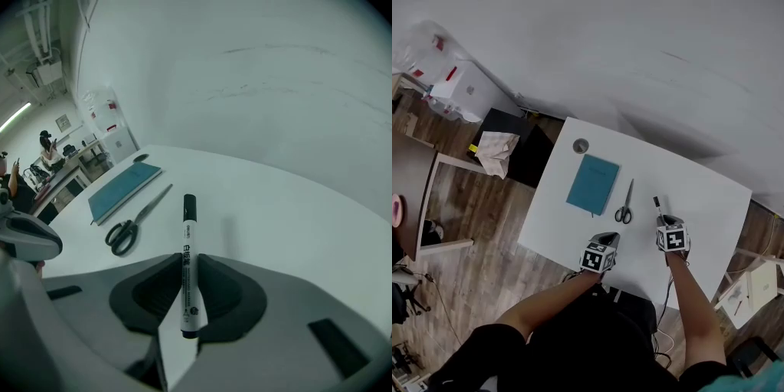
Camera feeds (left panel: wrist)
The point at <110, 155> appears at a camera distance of 102.7 cm.
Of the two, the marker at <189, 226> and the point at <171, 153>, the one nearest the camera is the marker at <189, 226>.
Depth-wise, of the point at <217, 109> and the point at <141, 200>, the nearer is the point at <141, 200>.
